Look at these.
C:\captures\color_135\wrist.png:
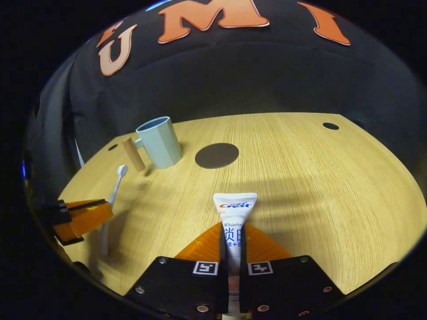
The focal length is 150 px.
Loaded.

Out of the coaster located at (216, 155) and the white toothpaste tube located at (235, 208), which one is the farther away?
the coaster
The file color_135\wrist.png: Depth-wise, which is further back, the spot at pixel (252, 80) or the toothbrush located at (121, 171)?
the spot at pixel (252, 80)
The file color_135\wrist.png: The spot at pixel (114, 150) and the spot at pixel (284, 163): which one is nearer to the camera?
the spot at pixel (284, 163)
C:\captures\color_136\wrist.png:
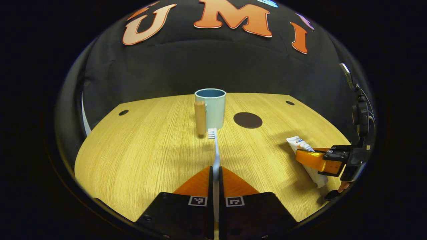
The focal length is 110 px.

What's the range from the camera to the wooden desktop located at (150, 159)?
0.200 m
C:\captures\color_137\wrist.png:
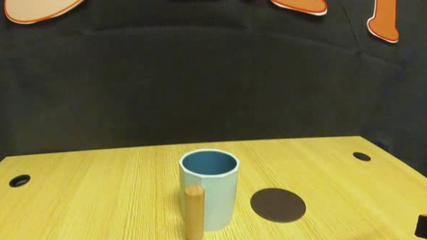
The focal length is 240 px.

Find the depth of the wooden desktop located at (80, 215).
0.302 m
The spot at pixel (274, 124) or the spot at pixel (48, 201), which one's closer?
the spot at pixel (48, 201)
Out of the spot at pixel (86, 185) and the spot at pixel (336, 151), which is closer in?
the spot at pixel (86, 185)
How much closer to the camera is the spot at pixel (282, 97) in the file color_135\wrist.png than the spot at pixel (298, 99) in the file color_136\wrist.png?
0.235 m
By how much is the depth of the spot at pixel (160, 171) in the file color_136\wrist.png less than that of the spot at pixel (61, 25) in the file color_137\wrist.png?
0.250 m
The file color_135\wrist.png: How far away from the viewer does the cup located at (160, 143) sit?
0.254 m
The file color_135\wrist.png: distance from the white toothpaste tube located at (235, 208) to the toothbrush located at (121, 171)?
0.180 m
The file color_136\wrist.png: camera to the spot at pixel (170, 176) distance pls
0.173 m
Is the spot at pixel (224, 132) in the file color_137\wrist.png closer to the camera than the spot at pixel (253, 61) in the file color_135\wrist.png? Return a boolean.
false
